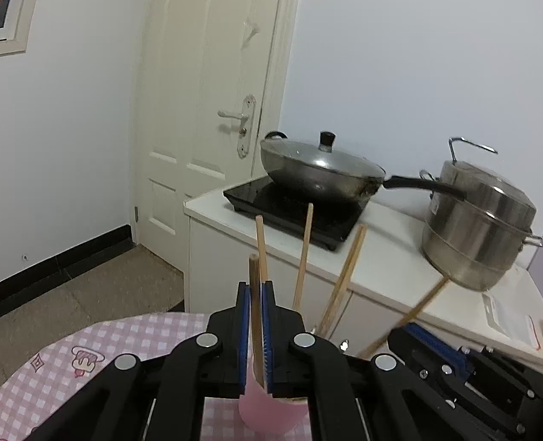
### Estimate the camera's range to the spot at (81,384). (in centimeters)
21.4

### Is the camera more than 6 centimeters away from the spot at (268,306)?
Yes.

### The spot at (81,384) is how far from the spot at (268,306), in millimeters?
311

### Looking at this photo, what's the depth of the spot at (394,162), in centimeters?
76.3

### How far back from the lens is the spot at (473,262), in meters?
0.421

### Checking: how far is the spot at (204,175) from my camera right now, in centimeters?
116.6

